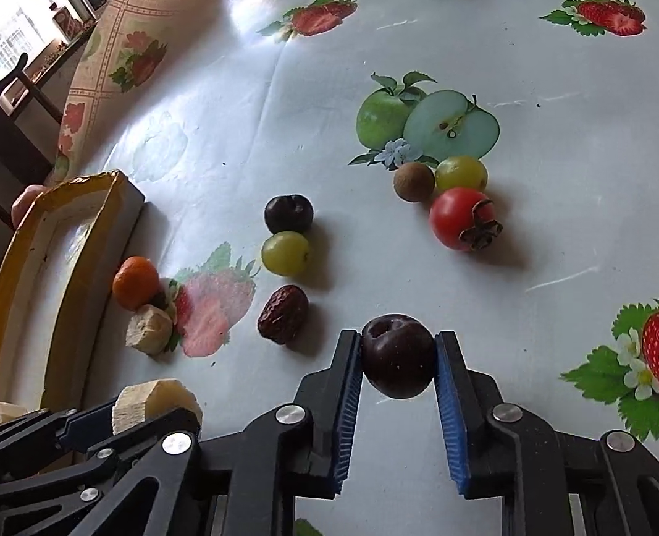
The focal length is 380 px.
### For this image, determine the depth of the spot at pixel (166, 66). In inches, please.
14.9 in.

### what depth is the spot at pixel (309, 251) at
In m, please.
0.198 m.

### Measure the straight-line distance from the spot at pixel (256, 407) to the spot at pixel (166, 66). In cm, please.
39.6 cm.

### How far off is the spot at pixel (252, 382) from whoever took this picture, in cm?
18.4 cm.

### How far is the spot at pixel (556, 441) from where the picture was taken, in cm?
6.0 cm.

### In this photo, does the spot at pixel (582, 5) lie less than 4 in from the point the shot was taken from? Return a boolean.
False

